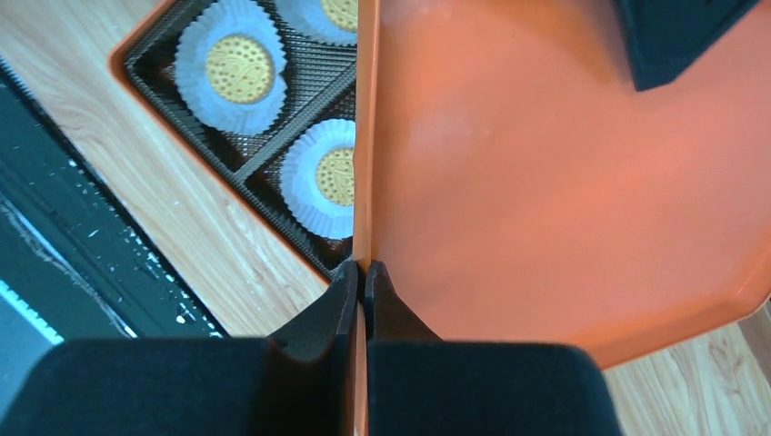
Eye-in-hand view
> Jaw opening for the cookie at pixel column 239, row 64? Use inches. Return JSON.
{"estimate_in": 1.9}
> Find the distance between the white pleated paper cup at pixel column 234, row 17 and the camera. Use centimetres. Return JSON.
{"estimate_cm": 27.6}
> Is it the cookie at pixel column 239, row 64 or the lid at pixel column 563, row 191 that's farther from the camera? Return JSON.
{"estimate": "cookie"}
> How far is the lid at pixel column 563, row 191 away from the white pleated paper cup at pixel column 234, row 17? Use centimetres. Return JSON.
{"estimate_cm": 24.9}
